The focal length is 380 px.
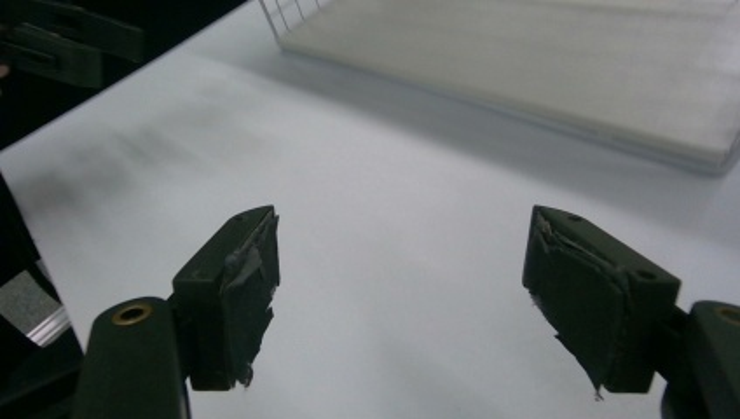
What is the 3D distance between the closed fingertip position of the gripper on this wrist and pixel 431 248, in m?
0.111

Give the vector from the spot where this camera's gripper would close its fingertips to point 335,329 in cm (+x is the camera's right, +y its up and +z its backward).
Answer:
(-2.7, -5.7, -9.0)

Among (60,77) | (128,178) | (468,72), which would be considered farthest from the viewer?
(128,178)

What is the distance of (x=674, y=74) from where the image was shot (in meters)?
0.238

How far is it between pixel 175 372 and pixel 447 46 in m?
0.327

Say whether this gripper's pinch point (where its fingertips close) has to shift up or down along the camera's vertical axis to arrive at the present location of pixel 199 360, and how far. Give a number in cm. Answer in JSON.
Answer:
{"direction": "down", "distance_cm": 2.1}

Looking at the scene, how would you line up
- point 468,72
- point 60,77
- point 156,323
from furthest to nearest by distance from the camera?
point 468,72 → point 60,77 → point 156,323

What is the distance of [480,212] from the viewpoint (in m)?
0.225

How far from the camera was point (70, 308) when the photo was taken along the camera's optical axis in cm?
25.6

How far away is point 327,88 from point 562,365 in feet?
0.945

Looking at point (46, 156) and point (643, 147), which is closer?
point (643, 147)

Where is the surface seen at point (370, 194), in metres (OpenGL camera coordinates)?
(0.001, 0.010, -0.256)

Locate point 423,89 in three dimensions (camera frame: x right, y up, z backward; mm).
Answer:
(44, 98, -311)

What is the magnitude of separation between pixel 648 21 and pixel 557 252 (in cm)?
29.1

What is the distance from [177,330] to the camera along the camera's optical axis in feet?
0.211

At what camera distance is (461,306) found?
7.60 inches

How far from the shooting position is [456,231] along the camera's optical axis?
222 mm

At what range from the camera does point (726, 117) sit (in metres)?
0.210

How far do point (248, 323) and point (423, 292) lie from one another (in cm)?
13.9

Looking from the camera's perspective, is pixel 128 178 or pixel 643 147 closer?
pixel 643 147

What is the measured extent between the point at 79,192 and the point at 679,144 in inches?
17.88

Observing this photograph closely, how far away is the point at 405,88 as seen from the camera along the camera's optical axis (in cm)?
32.1

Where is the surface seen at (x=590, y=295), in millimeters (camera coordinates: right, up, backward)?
(44, -17, -75)

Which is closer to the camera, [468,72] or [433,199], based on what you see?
[433,199]

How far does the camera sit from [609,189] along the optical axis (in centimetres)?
21.3

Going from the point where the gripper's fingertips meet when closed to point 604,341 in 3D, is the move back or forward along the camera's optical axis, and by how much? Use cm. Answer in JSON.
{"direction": "back", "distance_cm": 4.0}
